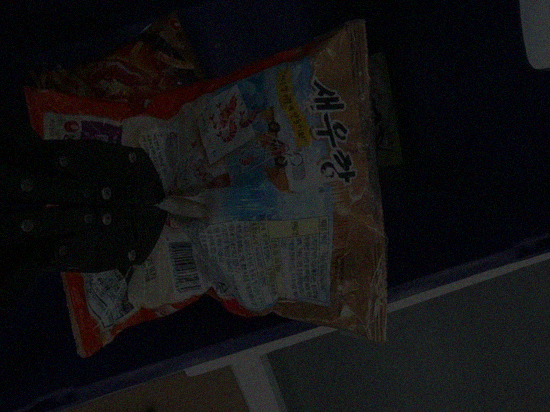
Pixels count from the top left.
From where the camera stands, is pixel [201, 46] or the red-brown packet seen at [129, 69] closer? the red-brown packet seen at [129, 69]
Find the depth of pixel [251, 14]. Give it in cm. 34.3 centimeters
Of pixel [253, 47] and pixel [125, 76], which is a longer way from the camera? pixel [253, 47]
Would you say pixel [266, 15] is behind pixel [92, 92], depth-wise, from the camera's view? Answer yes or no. yes
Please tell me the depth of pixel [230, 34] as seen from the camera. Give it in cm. 34.5 centimeters
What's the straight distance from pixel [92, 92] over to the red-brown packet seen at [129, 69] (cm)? 3.5 centimeters
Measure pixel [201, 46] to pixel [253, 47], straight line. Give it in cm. 5.3 centimeters
